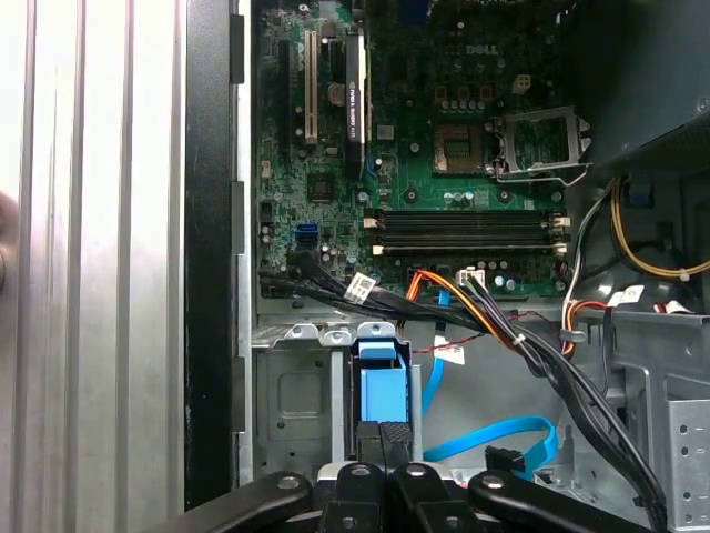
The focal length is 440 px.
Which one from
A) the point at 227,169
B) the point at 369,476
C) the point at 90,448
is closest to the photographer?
the point at 369,476

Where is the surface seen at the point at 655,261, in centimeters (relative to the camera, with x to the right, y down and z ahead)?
(25.0, -0.8, 36.0)

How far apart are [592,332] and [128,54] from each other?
0.429m

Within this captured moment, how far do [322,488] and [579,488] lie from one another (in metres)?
0.312

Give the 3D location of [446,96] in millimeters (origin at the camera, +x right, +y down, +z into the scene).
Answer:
(76, -141, 353)

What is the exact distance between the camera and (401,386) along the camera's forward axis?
0.663ft

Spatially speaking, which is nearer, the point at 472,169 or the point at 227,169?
the point at 227,169

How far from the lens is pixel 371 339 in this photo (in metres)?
0.203

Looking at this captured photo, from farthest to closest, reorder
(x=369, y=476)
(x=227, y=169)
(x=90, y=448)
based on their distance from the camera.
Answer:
(x=90, y=448) > (x=227, y=169) > (x=369, y=476)

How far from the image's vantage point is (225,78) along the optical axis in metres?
0.190

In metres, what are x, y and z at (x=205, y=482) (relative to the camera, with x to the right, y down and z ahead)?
(-0.060, 0.087, 0.179)

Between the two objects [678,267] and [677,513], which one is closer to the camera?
[677,513]

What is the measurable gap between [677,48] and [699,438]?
20.8 centimetres

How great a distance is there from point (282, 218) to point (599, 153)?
0.240 meters

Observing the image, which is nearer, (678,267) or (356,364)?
(356,364)

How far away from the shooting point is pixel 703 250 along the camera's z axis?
346 millimetres

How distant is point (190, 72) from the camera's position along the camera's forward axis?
0.189 metres

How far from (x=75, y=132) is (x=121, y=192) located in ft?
0.208

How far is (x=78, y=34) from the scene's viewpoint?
36.5 cm

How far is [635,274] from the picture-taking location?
0.362 meters

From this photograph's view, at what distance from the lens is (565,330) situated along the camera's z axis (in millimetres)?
328

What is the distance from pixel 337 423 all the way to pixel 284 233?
17.7cm

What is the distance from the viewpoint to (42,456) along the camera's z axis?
34.5 cm
